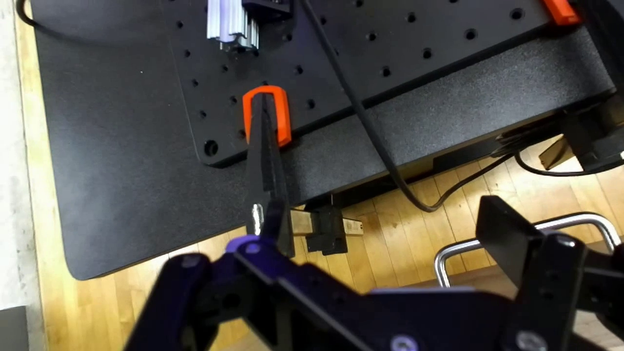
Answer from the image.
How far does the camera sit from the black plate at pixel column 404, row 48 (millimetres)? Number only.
213
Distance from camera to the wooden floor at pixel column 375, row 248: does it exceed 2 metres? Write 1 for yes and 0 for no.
0
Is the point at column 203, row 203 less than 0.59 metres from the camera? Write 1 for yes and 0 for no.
1
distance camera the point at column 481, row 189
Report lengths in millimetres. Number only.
922
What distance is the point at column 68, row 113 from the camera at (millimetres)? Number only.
323
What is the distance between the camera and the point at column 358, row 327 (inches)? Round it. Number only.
3
